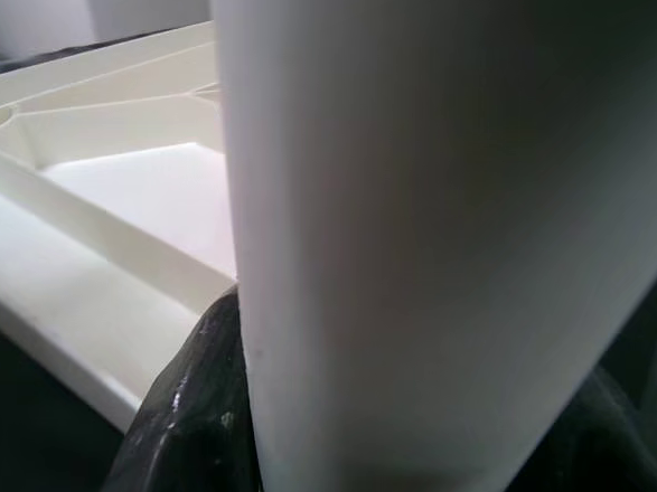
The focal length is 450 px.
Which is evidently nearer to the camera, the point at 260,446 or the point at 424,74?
the point at 424,74

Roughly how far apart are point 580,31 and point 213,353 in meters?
0.056

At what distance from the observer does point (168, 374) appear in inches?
2.46

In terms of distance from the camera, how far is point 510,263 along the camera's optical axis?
0.050 meters

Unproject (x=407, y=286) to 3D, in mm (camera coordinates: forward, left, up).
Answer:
(52, -9, -5)

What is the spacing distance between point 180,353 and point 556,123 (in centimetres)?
5.6

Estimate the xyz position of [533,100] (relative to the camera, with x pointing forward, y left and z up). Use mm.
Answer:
(41, -19, 13)

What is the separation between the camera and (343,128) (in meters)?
0.046

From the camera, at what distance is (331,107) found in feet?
0.151

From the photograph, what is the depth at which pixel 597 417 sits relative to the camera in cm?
5.9

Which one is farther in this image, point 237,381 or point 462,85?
point 237,381

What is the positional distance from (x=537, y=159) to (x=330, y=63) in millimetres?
22

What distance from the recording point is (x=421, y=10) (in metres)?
0.039

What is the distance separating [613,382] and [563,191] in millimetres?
33

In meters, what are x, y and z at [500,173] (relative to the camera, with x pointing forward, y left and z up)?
(0.045, -0.017, 0.007)

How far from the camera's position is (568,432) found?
0.059 m

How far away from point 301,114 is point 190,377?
3.8 centimetres

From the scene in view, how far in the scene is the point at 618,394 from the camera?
61 millimetres

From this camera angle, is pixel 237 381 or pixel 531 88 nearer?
pixel 531 88

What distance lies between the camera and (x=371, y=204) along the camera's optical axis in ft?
0.159
